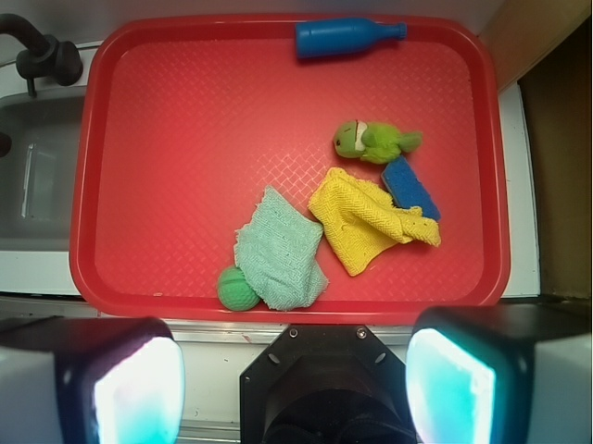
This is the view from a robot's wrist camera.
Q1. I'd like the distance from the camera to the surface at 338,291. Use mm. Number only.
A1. 281

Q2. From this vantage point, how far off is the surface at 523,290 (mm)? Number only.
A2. 283

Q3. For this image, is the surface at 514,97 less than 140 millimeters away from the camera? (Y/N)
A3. N

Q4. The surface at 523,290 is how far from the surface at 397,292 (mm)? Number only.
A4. 130

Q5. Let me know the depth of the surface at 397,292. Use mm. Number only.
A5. 280

